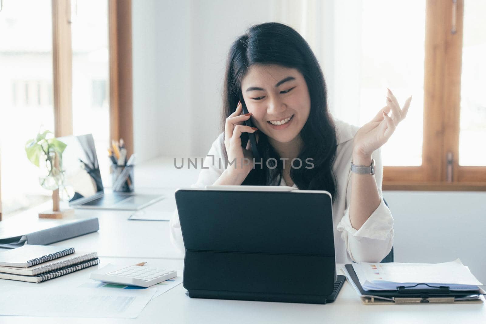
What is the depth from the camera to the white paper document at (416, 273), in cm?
102.5
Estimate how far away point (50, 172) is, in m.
1.769
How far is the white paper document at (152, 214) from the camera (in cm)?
178.2
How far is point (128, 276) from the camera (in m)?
1.080
